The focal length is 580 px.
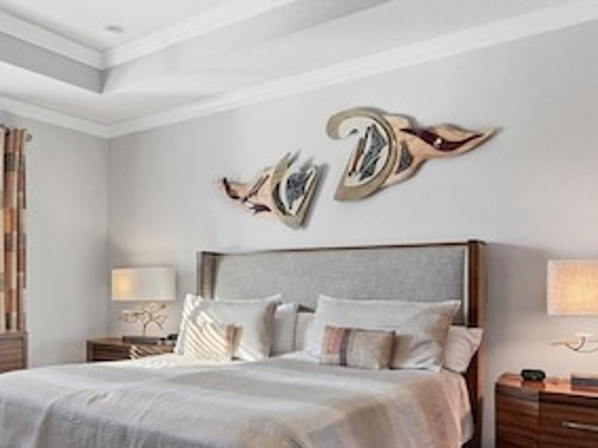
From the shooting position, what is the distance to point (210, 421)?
1.87 metres

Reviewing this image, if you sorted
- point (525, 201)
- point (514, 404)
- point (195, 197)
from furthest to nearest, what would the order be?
point (195, 197)
point (525, 201)
point (514, 404)

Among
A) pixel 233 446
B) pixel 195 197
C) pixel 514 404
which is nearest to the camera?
pixel 233 446

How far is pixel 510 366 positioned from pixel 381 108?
5.92ft

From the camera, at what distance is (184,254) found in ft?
16.0

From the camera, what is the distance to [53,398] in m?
2.21

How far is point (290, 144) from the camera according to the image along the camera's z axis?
4.43 meters

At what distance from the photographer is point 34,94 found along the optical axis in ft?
14.1

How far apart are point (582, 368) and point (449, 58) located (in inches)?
77.4

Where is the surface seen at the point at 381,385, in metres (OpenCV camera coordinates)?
(0.34, 0.73, 2.64)

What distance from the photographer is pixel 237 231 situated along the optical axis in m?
4.62

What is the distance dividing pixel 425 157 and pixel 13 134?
3080mm

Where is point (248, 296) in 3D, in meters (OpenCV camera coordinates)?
(-0.40, 0.55, 4.32)

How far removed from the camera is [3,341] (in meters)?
3.76

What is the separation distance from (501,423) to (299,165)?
2.16m

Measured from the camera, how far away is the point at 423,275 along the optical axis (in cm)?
375

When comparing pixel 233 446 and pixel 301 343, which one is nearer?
pixel 233 446

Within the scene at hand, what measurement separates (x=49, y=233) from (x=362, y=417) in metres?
3.52

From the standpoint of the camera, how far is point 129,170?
5.23 meters

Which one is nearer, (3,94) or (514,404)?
(514,404)

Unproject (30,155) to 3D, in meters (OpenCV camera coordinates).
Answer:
(-2.27, -0.59, 4.58)

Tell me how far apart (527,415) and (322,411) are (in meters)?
1.41
